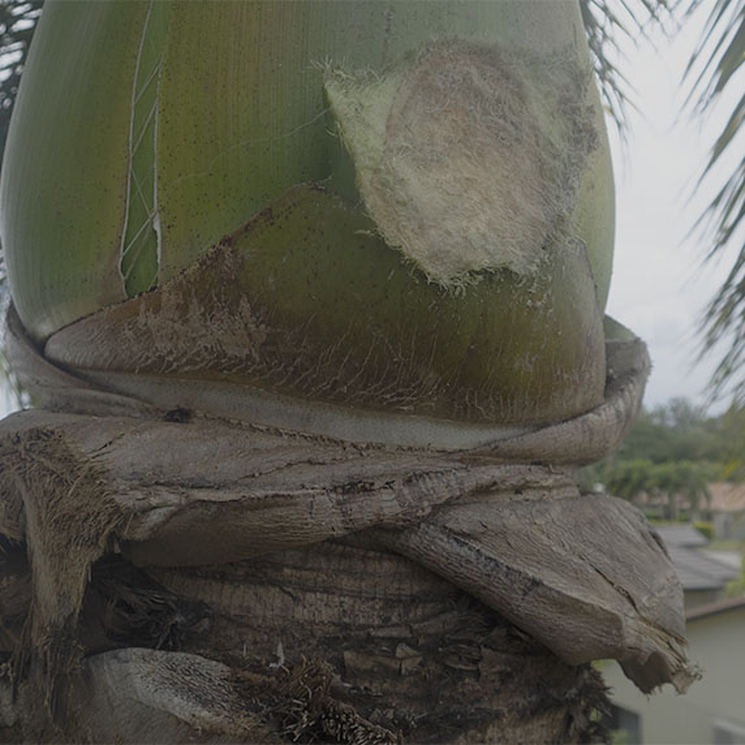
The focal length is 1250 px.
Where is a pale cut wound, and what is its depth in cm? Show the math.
Location: (466, 154)
Edges: (336, 117), (578, 185)
Apparent size = sqrt((578 - 336)^2 + (185 - 117)^2) = 251 px
Real size: about 15.0 cm
Distance = focal length * real size / apparent size = 1250 * 15.0 / 251 = 74.7 cm
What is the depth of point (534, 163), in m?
0.753
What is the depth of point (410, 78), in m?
0.743
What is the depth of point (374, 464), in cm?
74.6
